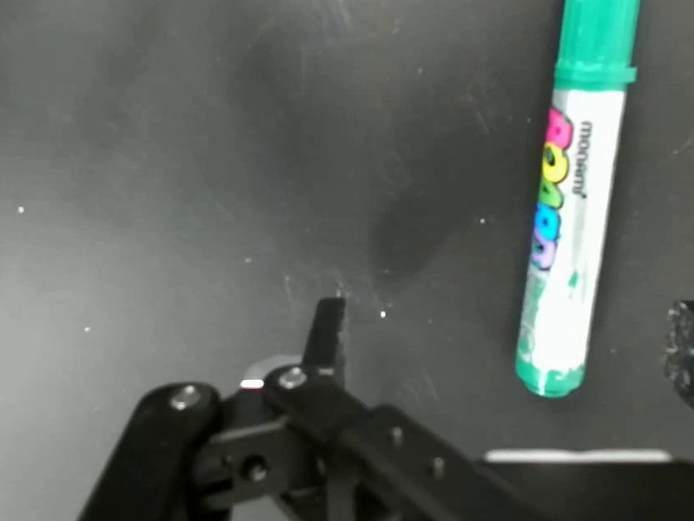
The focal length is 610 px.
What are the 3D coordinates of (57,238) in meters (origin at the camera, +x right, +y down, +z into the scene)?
(-0.080, -0.006, 0.177)

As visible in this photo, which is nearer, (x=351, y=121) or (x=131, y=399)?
(x=351, y=121)

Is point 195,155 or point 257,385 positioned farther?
point 195,155

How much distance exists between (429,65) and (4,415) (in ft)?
0.555

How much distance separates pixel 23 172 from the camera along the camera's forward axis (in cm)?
17.0

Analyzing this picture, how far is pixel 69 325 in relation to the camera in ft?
0.617

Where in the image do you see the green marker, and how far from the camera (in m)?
(580, 182), 0.147 m

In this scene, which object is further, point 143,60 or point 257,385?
point 143,60

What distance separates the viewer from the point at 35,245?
0.178m

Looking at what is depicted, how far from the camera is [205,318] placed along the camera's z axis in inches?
7.32

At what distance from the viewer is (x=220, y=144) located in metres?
0.164

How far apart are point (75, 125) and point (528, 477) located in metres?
0.140

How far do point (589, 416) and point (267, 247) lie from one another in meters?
0.119

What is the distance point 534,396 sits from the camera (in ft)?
0.637

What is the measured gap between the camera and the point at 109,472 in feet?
0.310

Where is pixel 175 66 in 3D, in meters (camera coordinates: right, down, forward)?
(-0.043, -0.049, 0.157)

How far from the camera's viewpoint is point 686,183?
16.4 centimetres

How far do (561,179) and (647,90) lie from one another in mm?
36
